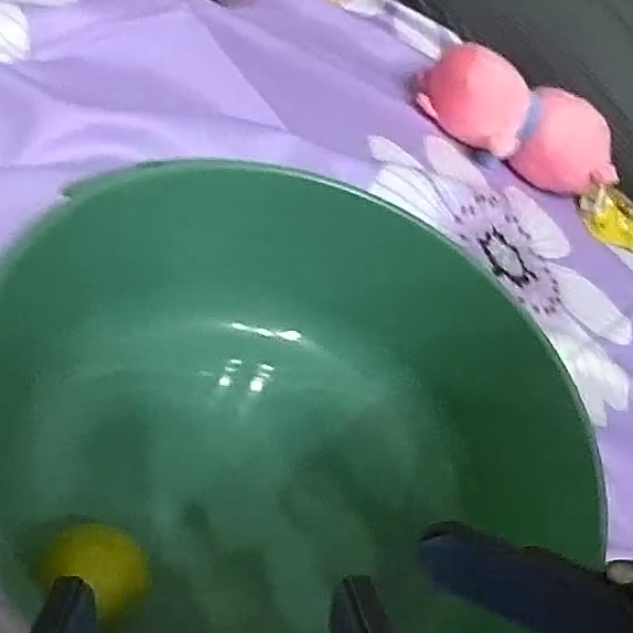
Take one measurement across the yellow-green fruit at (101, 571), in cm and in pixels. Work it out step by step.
Actual size ≈ 3.2 cm
Endpoints: (55, 536), (137, 599)
Size in the image = sqrt((137 - 55)^2 + (599 - 536)^2) = 103 px
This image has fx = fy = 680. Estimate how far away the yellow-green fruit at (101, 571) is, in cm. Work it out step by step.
Depth = focal length * actual size / size in the image = 680 * 3.2 / 103 = 21.1 cm
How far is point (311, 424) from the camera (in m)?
0.28
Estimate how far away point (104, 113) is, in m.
0.32
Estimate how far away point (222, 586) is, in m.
0.23
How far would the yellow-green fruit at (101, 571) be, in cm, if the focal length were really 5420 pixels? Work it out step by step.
Depth = focal length * actual size / size in the image = 5420 * 3.2 / 103 = 168.4 cm
